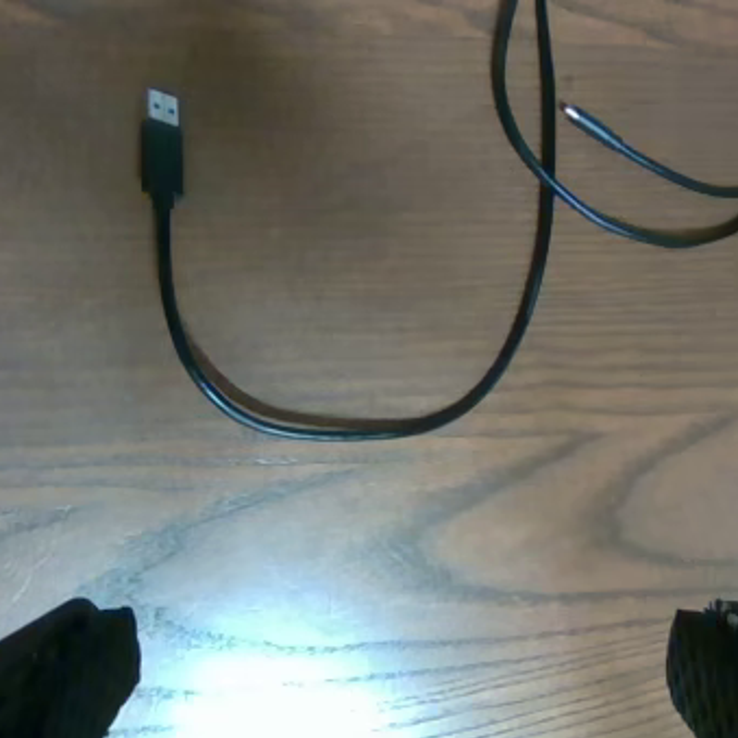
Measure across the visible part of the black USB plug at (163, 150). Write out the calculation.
Real span ≈ 4.2 cm
Edges: (163, 94), (163, 203)
Span in the image = 203 - 94 = 109 px
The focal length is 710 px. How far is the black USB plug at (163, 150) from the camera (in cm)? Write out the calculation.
Distance = focal length × real span / span in the image = 710 × 4.2 / 109 = 27.4 cm
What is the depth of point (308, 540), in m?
0.286
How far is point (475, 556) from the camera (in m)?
0.307
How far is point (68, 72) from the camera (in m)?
0.261
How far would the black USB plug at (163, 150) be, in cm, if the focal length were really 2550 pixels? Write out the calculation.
Distance = focal length × real span / span in the image = 2550 × 4.2 / 109 = 98.3 cm
